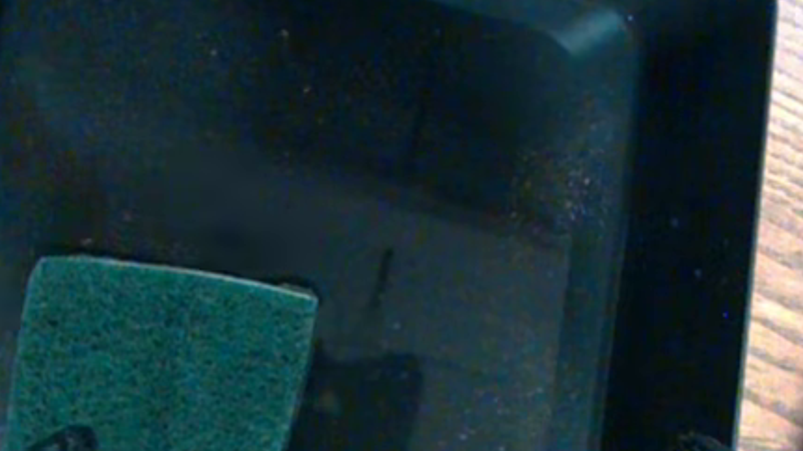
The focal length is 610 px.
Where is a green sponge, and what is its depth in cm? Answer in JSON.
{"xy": [164, 351], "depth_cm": 12.1}
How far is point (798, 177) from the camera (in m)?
0.201
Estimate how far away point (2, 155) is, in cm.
13.9
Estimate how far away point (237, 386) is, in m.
0.124
